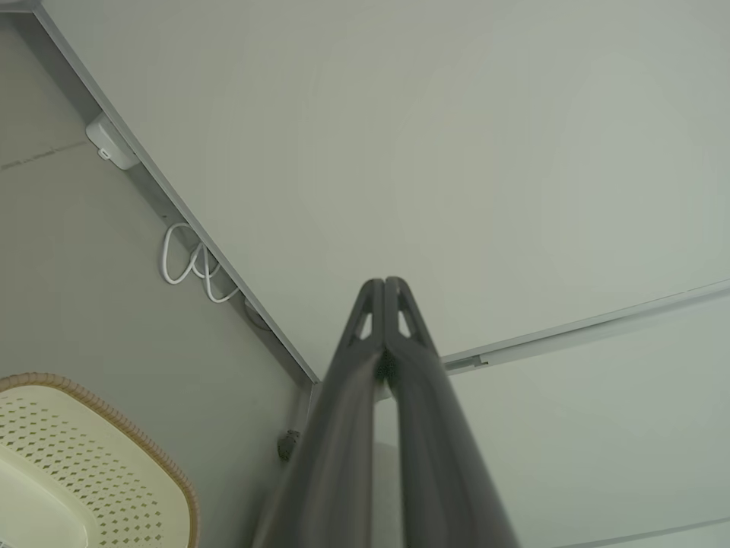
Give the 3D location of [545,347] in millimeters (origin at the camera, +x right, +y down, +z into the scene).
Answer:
(441, 179, 873)

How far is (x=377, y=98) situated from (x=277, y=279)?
16.87 inches

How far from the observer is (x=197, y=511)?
1.529 ft

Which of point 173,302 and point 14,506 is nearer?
point 14,506

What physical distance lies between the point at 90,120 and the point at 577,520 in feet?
6.260

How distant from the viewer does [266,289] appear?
2.754 ft

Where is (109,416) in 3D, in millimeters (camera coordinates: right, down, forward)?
(-269, 151, 409)

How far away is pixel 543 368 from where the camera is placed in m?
0.912

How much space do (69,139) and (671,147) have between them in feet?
3.394

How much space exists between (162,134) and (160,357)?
0.391 m

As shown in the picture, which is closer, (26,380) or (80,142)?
(26,380)

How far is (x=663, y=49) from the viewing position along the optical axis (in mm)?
510

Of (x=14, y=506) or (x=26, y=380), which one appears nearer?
(x=26, y=380)

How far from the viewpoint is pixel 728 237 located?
0.667m

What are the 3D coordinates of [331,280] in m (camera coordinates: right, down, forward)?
(-0.071, 0.013, 0.811)

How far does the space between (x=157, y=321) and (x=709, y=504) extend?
1.896 meters

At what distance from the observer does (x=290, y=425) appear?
952 millimetres

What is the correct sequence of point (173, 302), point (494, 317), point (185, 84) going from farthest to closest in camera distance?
point (494, 317)
point (173, 302)
point (185, 84)

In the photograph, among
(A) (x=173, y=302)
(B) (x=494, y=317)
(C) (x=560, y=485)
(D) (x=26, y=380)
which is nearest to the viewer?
(D) (x=26, y=380)

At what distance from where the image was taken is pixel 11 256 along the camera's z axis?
20.08 inches

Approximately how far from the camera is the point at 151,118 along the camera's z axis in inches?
25.39

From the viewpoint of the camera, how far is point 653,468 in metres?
1.117

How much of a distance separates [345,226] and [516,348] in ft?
1.706
